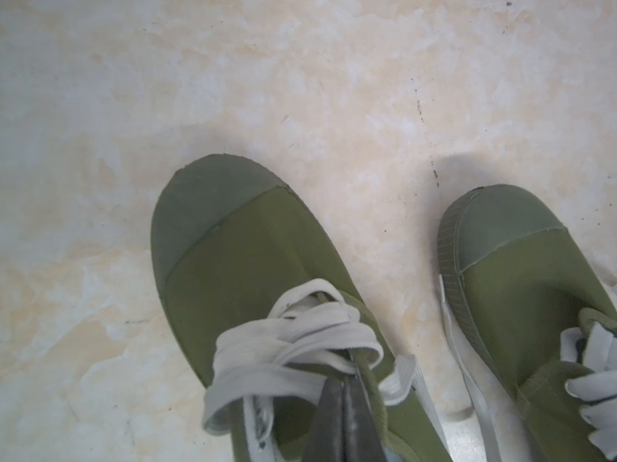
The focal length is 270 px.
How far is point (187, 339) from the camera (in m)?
0.142
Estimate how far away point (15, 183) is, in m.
0.163
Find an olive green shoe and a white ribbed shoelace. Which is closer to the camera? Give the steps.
Olive green shoe: at (530, 303), depth ≈ 17.1 cm
White ribbed shoelace: at (307, 326), depth ≈ 11.0 cm
Depths: 11.0 < 17.1
Closer to the camera: white ribbed shoelace
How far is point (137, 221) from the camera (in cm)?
17.3
